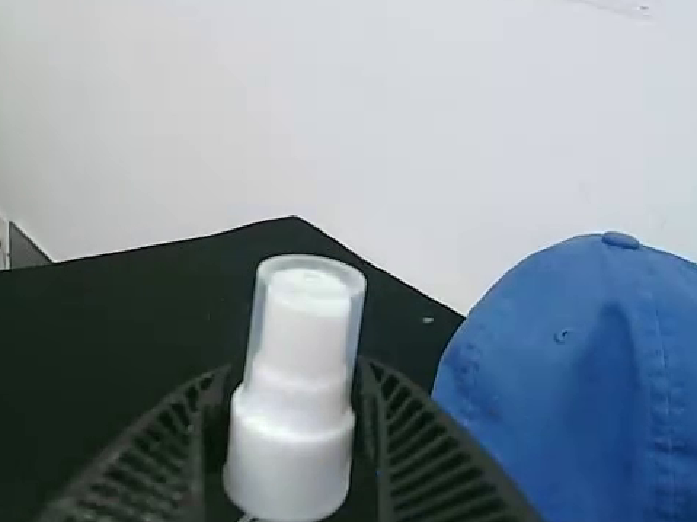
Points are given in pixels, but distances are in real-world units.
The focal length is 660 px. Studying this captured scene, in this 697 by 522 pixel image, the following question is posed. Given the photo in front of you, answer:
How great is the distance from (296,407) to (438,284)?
1.371 feet

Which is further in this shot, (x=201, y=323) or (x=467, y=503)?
(x=201, y=323)

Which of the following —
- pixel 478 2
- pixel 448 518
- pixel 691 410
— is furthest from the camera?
pixel 478 2

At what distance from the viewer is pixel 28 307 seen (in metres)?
0.40

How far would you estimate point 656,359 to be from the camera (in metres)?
0.26

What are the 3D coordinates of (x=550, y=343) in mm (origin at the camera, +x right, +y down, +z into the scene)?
(81, 33, 268)

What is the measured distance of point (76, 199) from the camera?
1023 millimetres

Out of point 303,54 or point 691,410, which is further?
point 303,54

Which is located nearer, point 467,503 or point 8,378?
point 467,503

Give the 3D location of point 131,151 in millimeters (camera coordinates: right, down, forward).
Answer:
(-285, -143, 862)

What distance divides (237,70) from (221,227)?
0.17 metres

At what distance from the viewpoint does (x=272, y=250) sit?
511 mm

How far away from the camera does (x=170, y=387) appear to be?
349mm

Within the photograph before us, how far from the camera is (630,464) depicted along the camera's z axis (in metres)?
0.26

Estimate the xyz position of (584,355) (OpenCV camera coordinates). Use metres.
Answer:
(0.092, 0.037, 0.262)

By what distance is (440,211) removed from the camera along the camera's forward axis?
0.51 meters

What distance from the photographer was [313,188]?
2.017 ft

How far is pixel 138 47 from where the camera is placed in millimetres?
793

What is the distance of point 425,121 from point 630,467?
315mm

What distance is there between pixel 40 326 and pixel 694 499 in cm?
34.0

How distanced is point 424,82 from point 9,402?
1.153ft

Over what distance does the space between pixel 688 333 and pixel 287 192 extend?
44.3cm

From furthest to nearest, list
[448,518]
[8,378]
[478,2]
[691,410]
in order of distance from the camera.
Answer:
1. [478,2]
2. [8,378]
3. [691,410]
4. [448,518]
